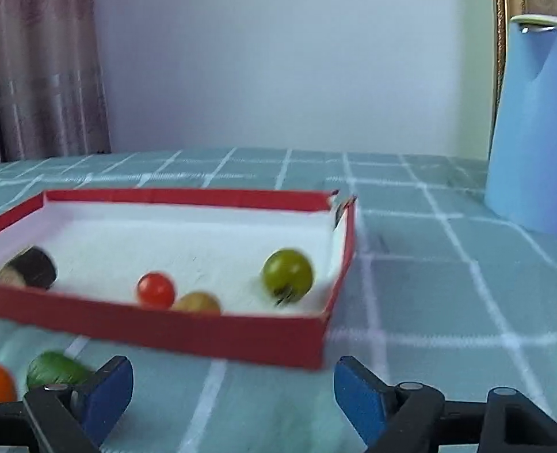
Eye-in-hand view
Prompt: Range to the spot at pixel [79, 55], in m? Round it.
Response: 1.27

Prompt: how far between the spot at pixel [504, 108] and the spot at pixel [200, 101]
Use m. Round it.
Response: 0.99

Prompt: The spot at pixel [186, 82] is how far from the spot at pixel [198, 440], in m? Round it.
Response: 1.23

